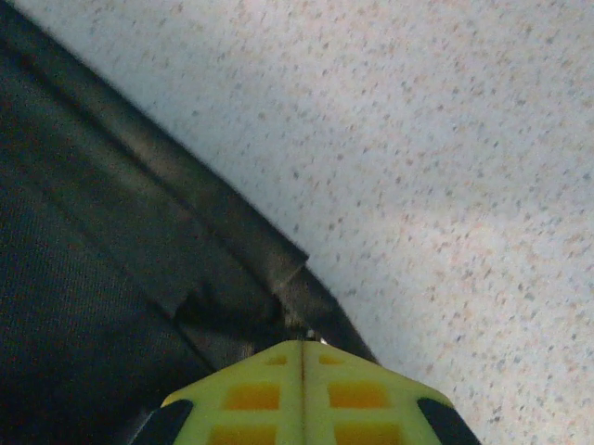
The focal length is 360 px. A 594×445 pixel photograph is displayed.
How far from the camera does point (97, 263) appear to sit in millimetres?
198

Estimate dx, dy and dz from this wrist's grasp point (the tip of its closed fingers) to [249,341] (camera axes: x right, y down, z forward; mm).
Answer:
(-27, 26, 97)

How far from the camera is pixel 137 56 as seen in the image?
223 mm

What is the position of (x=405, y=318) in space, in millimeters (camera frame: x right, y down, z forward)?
(59, 51, 201)

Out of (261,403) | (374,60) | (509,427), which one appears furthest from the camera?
(374,60)

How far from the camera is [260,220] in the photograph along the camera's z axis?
20.3 cm

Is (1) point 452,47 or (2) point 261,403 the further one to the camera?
(1) point 452,47

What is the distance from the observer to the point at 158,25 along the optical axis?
226mm

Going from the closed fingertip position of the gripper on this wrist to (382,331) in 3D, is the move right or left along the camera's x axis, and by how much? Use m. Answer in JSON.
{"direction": "right", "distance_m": 0.045}

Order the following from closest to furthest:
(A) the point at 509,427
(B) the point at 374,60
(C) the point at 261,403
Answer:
(C) the point at 261,403 < (A) the point at 509,427 < (B) the point at 374,60

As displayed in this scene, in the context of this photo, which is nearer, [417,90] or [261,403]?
[261,403]

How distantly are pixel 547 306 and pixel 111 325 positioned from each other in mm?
240

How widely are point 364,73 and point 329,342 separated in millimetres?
160

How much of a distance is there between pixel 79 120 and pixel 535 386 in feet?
0.966

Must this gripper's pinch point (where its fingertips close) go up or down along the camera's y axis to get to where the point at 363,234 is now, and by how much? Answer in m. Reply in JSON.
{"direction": "up", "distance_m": 0.030}

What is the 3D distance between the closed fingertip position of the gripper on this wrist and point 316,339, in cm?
9.9

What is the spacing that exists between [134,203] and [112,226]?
17 millimetres

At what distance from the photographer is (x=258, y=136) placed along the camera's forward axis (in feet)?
0.709

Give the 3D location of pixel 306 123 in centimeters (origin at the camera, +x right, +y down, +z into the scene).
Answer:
(0.5, -6.1, 21.8)

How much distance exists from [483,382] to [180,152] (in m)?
0.211

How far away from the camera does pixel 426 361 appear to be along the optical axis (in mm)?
198

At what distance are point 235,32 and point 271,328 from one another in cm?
18.0

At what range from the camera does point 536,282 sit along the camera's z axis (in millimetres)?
205

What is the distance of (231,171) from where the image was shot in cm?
21.3

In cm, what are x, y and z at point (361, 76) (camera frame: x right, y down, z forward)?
(3.9, -9.2, 22.3)

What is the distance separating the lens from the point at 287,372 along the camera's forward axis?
7.4 cm
